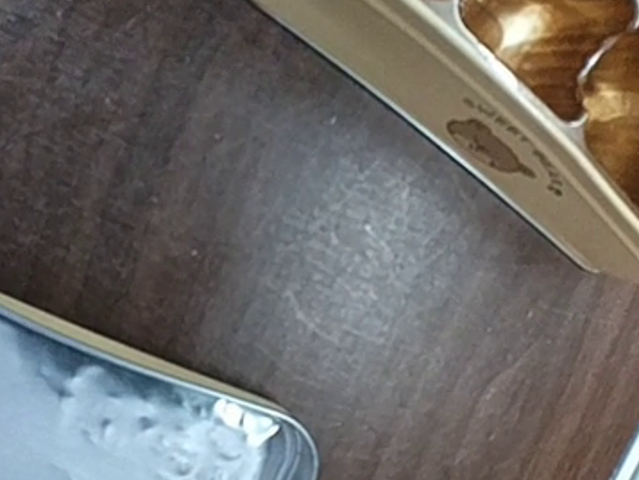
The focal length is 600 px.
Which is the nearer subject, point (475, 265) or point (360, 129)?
point (360, 129)

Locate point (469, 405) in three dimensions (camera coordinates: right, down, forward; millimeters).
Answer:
(53, 58, 202)

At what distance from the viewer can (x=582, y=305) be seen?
21.1cm

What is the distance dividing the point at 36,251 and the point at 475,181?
0.434 ft

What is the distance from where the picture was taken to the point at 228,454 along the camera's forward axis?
17.0cm

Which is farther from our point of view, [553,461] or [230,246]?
[553,461]

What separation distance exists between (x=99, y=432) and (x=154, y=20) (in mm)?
114

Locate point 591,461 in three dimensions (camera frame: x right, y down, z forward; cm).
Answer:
(11.8, 9.4, 23.0)

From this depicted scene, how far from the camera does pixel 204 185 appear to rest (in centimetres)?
16.0

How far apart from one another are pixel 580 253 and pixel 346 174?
8.6 cm

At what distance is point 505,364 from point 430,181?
0.239ft

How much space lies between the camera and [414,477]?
0.199 metres

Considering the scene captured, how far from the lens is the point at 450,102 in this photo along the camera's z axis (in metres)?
0.146

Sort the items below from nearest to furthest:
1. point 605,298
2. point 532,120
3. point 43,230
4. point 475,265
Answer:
1. point 532,120
2. point 43,230
3. point 475,265
4. point 605,298

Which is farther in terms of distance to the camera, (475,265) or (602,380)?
(602,380)

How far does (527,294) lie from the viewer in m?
0.201

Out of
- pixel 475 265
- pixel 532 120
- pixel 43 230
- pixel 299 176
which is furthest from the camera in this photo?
pixel 475 265

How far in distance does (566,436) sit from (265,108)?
17.3cm

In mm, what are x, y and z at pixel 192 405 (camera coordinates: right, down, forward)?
(-36, 47, 164)

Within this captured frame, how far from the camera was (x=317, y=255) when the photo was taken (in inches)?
6.85

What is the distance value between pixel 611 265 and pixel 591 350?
0.170 feet

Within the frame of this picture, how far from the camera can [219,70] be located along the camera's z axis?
0.513ft

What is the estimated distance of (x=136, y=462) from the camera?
16.3 cm
